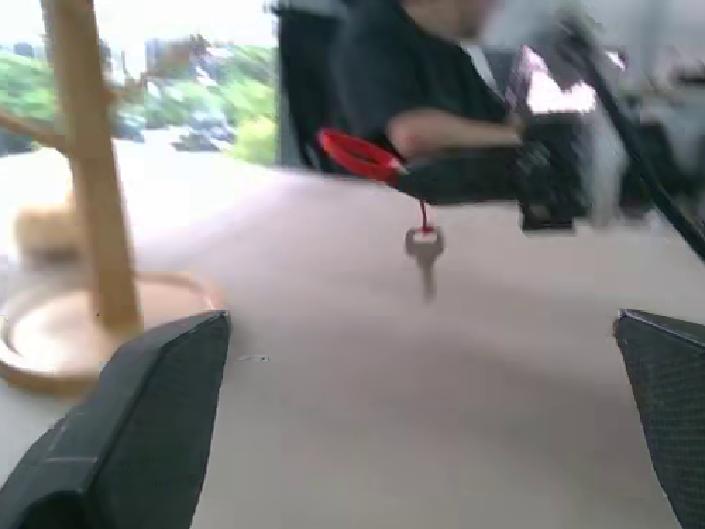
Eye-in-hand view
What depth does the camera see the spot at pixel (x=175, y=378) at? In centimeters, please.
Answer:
7.7cm
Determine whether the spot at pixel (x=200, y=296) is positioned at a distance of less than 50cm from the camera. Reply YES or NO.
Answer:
YES
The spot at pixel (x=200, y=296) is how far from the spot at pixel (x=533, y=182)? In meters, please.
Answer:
0.230m
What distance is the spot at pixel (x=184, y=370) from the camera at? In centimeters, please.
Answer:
8.0cm
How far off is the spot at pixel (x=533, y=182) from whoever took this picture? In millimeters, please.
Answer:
264mm
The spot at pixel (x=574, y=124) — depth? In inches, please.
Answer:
9.9in
